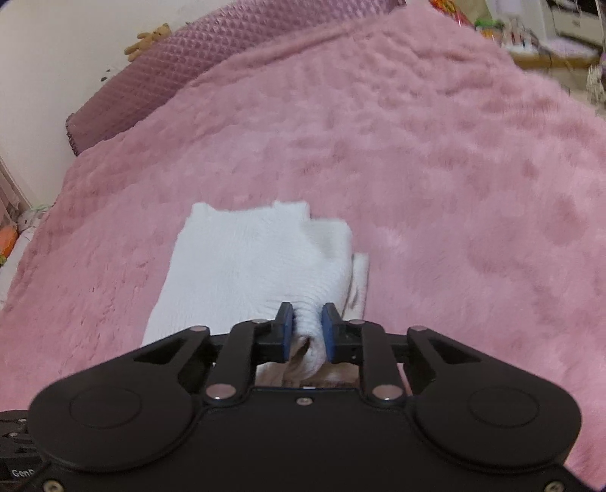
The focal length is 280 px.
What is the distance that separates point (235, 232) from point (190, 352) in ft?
0.66

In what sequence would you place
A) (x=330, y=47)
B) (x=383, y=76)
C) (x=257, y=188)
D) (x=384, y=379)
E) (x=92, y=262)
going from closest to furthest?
1. (x=384, y=379)
2. (x=257, y=188)
3. (x=92, y=262)
4. (x=383, y=76)
5. (x=330, y=47)

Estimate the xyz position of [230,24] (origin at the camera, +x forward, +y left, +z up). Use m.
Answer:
(0.986, 0.353, 1.039)

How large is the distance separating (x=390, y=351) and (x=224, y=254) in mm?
199

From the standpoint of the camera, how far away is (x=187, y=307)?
0.22 metres

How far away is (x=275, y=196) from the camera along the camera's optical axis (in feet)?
1.22

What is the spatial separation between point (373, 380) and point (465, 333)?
13.1 cm

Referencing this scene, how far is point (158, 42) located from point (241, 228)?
1.55m

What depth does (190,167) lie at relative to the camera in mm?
650

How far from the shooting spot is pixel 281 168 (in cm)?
43.6

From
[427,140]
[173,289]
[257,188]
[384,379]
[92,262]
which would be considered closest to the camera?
[384,379]

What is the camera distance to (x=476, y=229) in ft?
0.68

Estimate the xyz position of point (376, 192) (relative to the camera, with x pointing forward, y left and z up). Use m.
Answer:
(0.296, -0.078, 0.058)

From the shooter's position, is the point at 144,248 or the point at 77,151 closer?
the point at 144,248

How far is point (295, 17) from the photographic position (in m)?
0.97

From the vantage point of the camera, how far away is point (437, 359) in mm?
68

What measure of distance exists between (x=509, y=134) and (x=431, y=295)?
253 millimetres

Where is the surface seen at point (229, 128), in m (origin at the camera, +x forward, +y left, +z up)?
(0.760, 0.224, 0.346)

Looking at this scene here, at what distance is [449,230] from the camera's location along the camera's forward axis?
0.22 metres

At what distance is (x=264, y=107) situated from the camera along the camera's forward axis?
0.77m

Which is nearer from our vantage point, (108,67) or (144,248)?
(144,248)

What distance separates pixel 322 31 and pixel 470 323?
122.5 cm

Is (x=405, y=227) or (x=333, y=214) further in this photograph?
(x=333, y=214)
